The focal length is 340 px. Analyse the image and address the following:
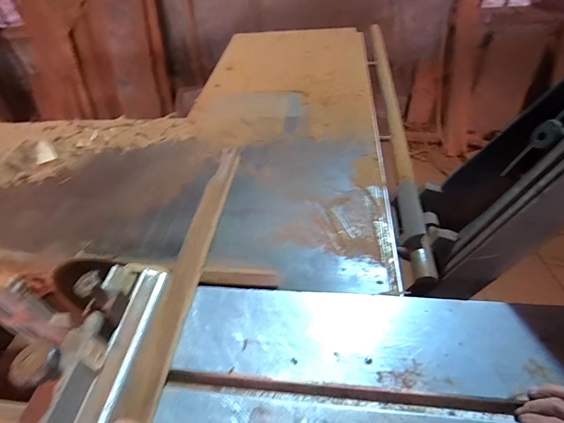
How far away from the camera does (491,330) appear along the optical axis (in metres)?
0.488

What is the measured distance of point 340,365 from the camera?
47.6cm

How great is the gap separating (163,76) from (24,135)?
1206mm

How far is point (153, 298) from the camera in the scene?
515mm

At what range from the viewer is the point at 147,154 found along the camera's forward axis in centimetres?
86.4

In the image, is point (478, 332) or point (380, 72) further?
point (380, 72)

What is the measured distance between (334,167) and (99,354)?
0.566 m

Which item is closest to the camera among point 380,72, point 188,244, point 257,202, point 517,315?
point 517,315

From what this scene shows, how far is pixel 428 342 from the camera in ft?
1.595

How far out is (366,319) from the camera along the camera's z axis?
0.520 m

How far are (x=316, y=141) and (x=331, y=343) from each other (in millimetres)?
524

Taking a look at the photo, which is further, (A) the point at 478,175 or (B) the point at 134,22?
(B) the point at 134,22

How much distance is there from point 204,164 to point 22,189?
1.422 feet

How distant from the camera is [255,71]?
1.128 m

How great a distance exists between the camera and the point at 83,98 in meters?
2.129

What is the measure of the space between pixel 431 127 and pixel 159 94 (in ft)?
5.710

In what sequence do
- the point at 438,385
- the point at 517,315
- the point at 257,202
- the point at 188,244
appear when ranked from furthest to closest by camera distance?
1. the point at 257,202
2. the point at 188,244
3. the point at 517,315
4. the point at 438,385

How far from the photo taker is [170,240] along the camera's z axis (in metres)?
0.662

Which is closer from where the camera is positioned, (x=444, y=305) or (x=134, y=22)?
(x=444, y=305)

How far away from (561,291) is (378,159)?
416 millimetres

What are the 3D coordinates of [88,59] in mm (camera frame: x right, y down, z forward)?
(-1138, -897, 2005)

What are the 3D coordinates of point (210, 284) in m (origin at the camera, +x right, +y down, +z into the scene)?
(-0.123, 0.125, 0.584)

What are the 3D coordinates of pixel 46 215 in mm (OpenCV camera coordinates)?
(-527, 10, 761)
